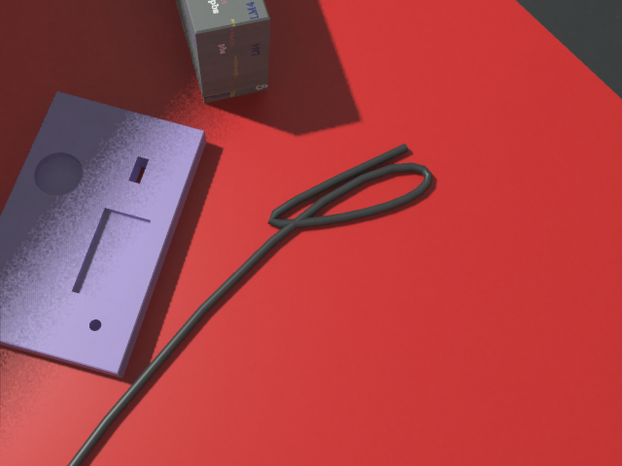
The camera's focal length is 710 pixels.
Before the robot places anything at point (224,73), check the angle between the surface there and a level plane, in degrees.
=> approximately 90 deg
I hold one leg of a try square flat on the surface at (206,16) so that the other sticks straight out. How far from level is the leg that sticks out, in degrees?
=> approximately 90 deg
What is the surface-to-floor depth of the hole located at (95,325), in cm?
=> approximately 0.5 cm
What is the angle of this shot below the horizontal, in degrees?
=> approximately 70 deg
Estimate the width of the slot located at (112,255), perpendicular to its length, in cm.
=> approximately 2.1 cm
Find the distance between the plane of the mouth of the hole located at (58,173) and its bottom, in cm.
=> approximately 0.4 cm
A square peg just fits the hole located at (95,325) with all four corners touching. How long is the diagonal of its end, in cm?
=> approximately 0.5 cm
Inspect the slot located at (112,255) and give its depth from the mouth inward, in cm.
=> approximately 0.3 cm
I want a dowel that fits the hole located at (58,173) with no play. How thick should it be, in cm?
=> approximately 2.1 cm
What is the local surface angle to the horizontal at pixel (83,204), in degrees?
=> approximately 0 deg
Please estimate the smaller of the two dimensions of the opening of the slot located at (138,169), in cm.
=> approximately 0.5 cm
